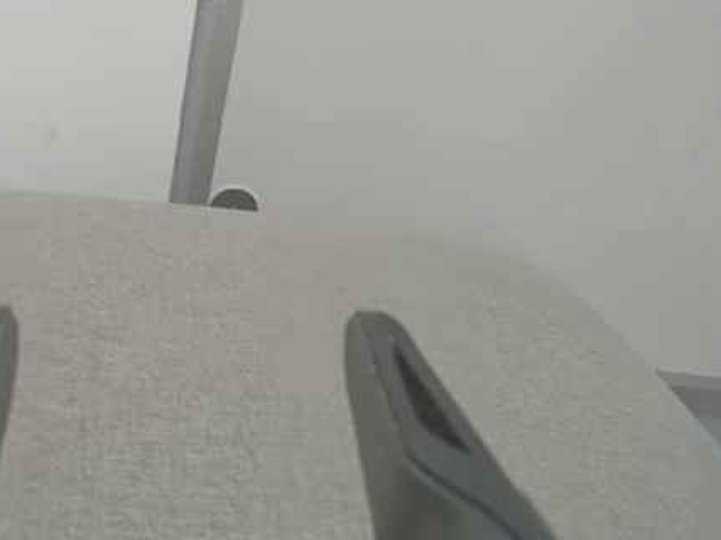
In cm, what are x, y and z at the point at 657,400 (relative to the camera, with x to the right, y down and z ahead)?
(13.2, 5.9, 42.8)

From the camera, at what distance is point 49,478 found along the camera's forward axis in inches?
10.06

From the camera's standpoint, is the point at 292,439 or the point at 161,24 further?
the point at 161,24

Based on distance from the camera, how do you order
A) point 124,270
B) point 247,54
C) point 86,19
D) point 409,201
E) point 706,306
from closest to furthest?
1. point 124,270
2. point 86,19
3. point 247,54
4. point 409,201
5. point 706,306

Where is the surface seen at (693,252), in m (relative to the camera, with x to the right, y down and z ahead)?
(0.311, -0.020, 0.891)

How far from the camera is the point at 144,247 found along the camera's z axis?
394 millimetres

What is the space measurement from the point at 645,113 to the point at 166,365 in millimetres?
591

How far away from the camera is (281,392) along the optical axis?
33.0 cm

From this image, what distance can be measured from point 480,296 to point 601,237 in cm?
43.4

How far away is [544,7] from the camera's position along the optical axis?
70.2cm

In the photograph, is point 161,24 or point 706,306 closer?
point 161,24

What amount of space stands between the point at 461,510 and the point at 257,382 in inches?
10.03

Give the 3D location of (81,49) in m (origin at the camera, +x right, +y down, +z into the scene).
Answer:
(-0.201, -0.160, 0.575)

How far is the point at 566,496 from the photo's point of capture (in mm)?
336

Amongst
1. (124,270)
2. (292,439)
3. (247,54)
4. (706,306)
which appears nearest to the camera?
(292,439)

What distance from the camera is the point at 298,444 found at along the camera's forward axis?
1.010 feet

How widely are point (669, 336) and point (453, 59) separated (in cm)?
41.0

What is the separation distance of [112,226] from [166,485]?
0.169 metres

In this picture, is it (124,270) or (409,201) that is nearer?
(124,270)

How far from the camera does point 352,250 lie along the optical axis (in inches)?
17.96

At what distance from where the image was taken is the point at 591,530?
32.5cm

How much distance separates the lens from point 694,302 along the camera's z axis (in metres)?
0.930

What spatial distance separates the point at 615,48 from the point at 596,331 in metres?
0.358
